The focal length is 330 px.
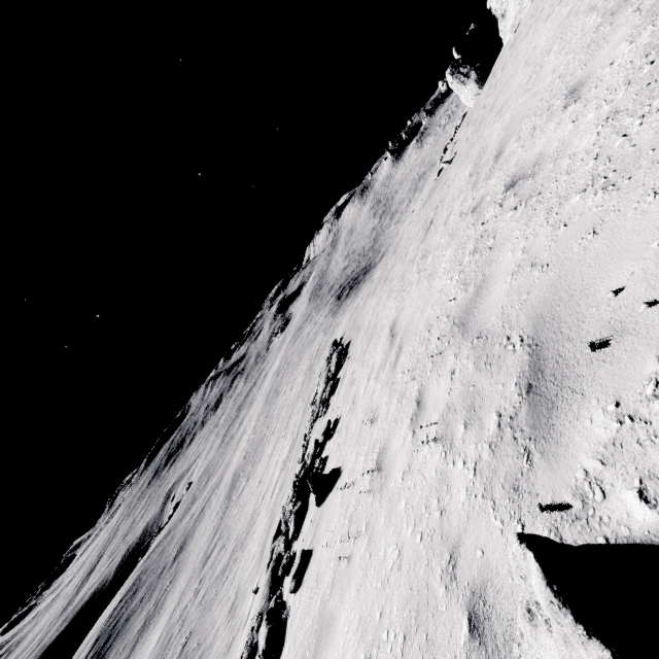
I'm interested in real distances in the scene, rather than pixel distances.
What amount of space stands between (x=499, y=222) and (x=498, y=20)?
68.9 feet

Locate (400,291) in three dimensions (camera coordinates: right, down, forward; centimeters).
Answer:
(201, -107, 938)

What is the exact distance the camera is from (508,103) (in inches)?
309

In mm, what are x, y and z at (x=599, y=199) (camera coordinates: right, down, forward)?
(1951, -940, 2379)

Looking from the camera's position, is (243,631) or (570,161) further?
(243,631)

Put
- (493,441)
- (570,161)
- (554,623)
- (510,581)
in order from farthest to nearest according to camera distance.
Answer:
1. (570,161)
2. (493,441)
3. (510,581)
4. (554,623)

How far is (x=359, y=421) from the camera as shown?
700cm

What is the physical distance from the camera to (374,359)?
847cm

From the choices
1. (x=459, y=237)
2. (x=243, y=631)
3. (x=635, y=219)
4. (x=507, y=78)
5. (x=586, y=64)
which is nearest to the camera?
(x=635, y=219)

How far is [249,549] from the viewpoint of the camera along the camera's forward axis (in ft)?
71.3

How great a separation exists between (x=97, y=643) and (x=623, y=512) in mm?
72574

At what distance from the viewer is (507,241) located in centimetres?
364

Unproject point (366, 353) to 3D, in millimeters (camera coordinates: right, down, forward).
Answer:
(1123, 744, 10125)

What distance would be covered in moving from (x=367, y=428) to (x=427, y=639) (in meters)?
4.01

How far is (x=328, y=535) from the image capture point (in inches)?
217

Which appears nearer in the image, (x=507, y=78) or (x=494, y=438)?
(x=494, y=438)

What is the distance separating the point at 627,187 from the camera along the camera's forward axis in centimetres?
215

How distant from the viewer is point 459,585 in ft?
6.74

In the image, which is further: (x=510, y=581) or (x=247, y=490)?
(x=247, y=490)

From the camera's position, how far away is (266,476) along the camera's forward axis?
28.3 meters

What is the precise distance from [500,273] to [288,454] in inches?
945

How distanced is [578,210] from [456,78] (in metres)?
22.4

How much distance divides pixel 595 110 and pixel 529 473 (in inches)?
136
